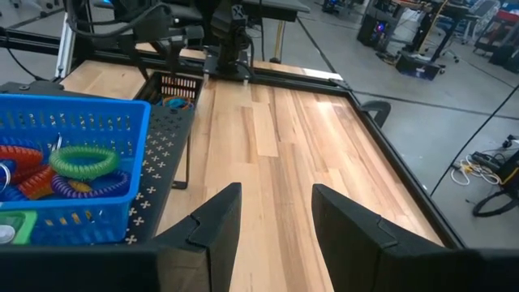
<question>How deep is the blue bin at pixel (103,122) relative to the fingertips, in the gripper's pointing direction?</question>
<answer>Approx. 12.5 centimeters.</answer>
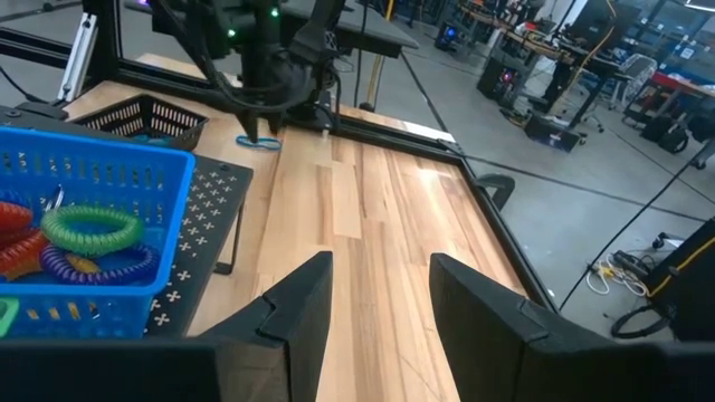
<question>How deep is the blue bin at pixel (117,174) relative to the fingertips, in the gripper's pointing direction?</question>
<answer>Approx. 11.8 centimeters.</answer>
